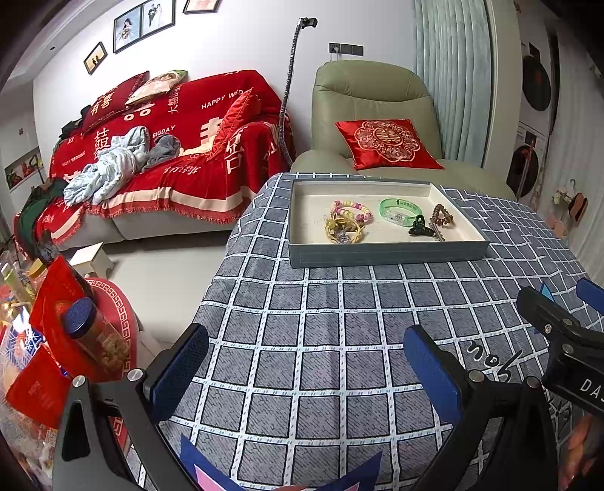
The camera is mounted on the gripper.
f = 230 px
I'd like the distance from the camera to the point at column 453, row 112. Tell me briefly.
Answer:
About 960 mm from the camera.
Can you measure the point at column 225, row 132 to the point at column 318, row 110? Tell me briefly.
Answer:
Best guess: 525 mm.
Not the pixel distance, the real one: how far is the point at column 453, row 112 from the point at column 192, row 311? Answer in a sentence.
Answer:
That's roughly 1745 mm.
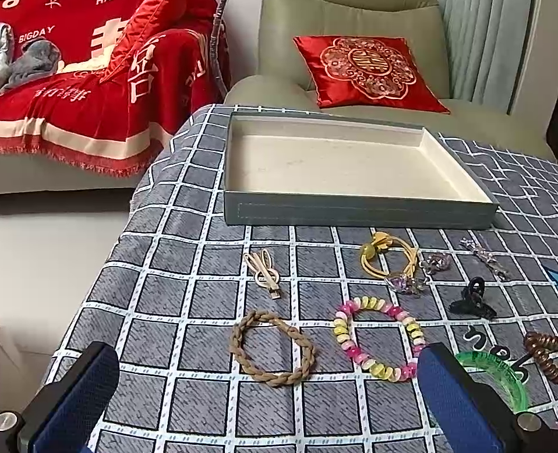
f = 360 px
I'd like the distance from the camera to the point at column 393, row 150. Tell me briefly.
Answer:
About 488 mm from the camera.
Can you measure the point at column 315, row 42 to the point at column 149, row 147? Tell me briefly.
Answer:
Best guess: 636 mm.
Not the pixel distance, the real one: how far is the point at column 547, row 229 from the point at column 403, row 318? Answer in a sentence.
Answer:
That's roughly 300 mm.
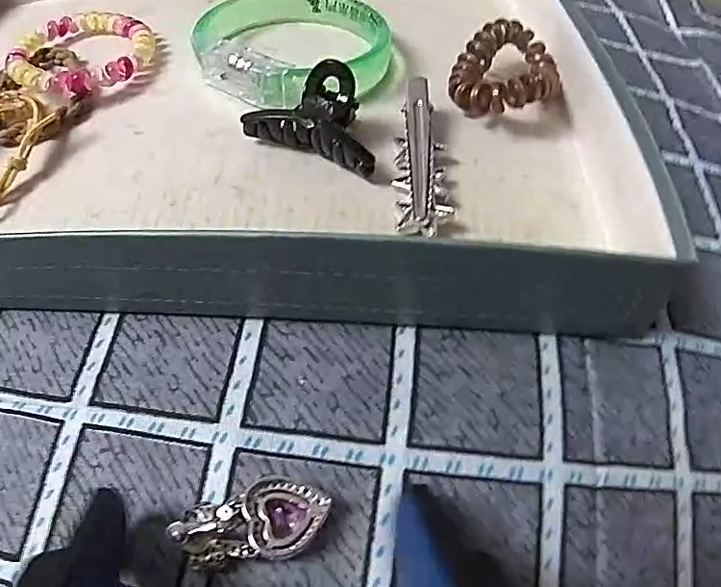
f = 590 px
I'd like the distance from the camera to the point at column 258, row 89. Tell me briefly.
Answer:
About 190 mm from the camera.
Can you measure the point at column 124, row 275 to the point at column 128, row 583? Tell me briefly.
Answer:
Best guess: 72 mm.
Not the pixel distance, the real one: how far is the point at column 117, row 10 from the point at column 536, row 404? Answer in a sentence.
Answer:
That's roughly 252 mm.
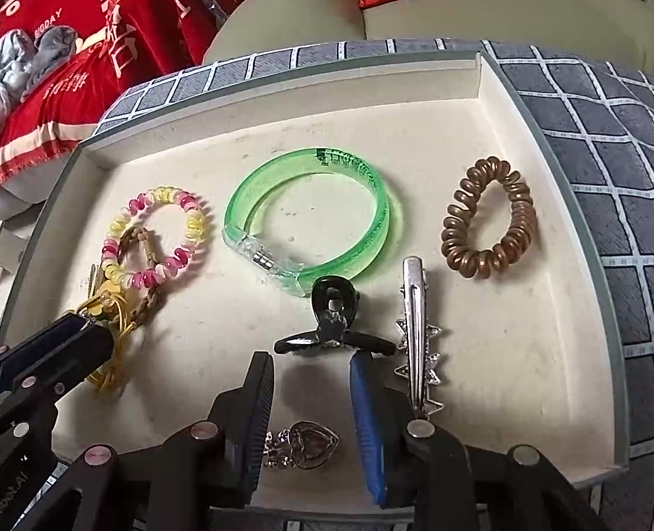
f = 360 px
I'd like the distance from the camera to the point at column 13, row 210. Tell me briefly.
Answer:
About 1004 mm from the camera.
Can you measure the point at column 79, row 266 to the point at column 54, row 135? Tell me briefly.
Answer:
Best guess: 850 mm.
Not the pixel distance, the real one: how far is the point at column 501, row 478 from the point at column 351, row 49? Answer in a sentence.
Answer:
That's roughly 284 mm.
